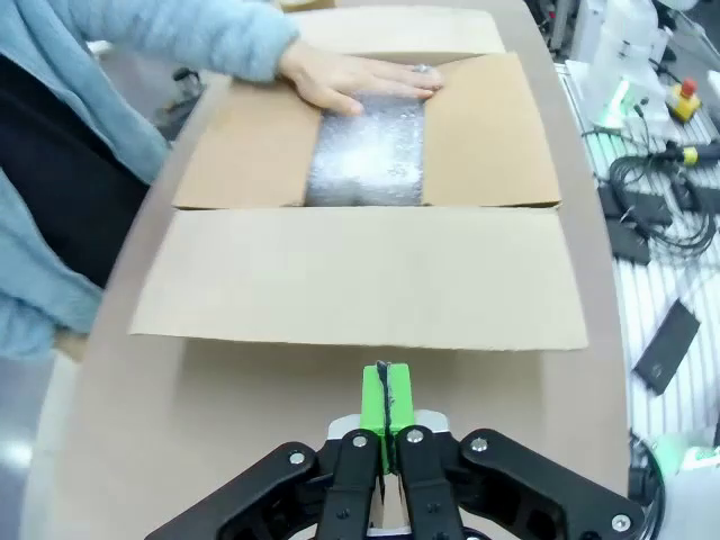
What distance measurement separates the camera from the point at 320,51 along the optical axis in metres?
0.419

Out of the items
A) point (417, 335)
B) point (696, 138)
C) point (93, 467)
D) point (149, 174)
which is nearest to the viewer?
point (417, 335)

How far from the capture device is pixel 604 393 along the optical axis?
0.329m

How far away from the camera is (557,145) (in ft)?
1.579

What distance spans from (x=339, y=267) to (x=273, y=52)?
275 mm

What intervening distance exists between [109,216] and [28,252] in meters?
0.132

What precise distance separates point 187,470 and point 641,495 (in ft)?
1.696

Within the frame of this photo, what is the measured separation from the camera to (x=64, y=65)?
0.343 metres

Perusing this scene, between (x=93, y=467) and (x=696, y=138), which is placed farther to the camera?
(x=696, y=138)

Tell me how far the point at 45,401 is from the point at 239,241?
163.3cm

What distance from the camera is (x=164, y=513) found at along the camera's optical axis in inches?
12.22

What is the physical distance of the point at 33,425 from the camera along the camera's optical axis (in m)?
1.222

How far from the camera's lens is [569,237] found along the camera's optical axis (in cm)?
41.3

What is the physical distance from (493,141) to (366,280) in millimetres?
194

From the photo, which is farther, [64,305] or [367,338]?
[64,305]

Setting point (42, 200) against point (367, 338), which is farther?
point (42, 200)

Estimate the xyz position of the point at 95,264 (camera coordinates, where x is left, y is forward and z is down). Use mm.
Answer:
(343, 456, -13)

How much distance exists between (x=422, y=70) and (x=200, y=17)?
262 mm

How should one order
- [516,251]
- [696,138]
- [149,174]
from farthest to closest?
[696,138]
[149,174]
[516,251]

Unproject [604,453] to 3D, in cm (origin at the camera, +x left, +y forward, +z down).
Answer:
(-22.8, 30.1, 16.5)

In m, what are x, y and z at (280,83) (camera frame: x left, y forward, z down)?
(0.091, 0.443, -0.227)

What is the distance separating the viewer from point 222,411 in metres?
0.360

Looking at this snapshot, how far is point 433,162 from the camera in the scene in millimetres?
352
